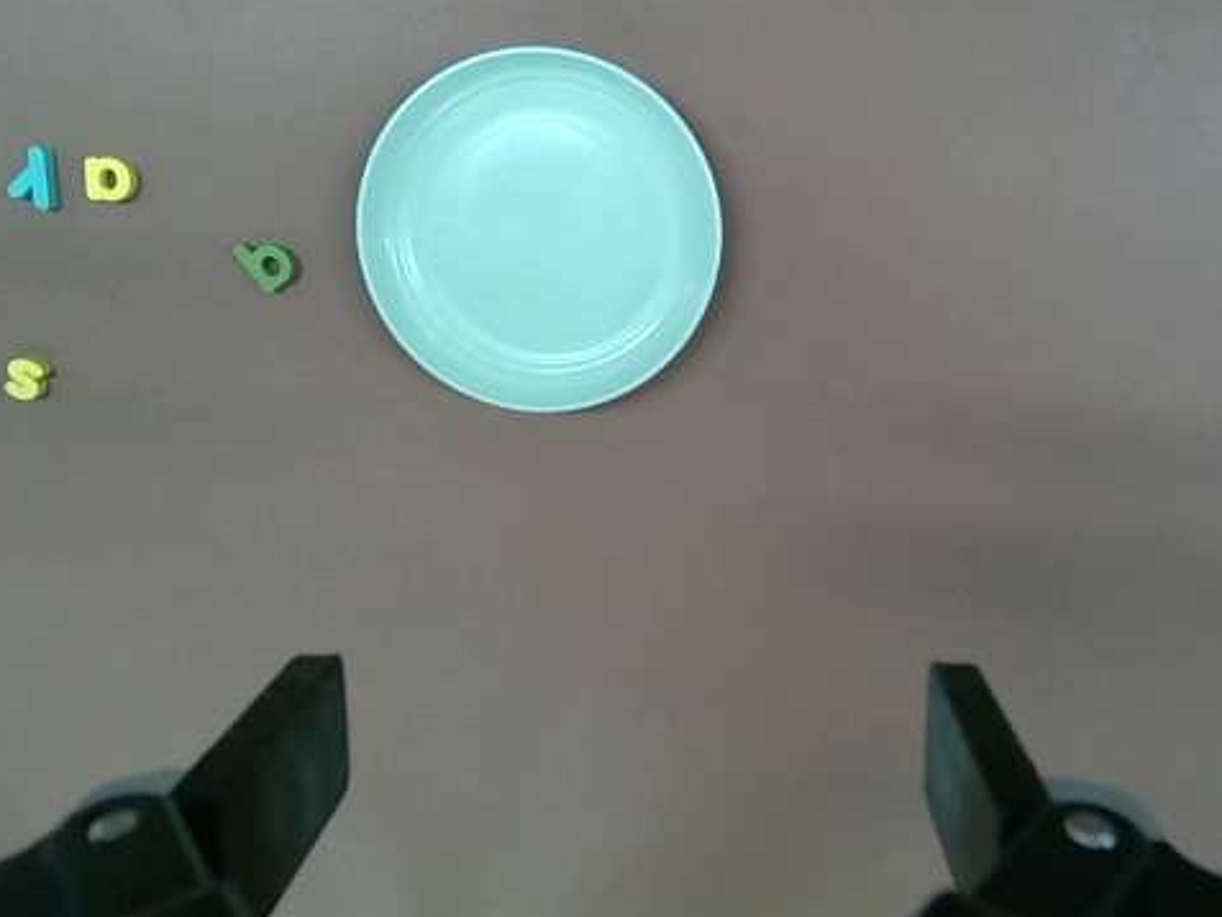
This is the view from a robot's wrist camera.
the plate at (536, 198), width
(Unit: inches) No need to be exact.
About 8 inches.
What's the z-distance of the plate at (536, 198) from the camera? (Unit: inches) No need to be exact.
It's roughly 22 inches from the lens.
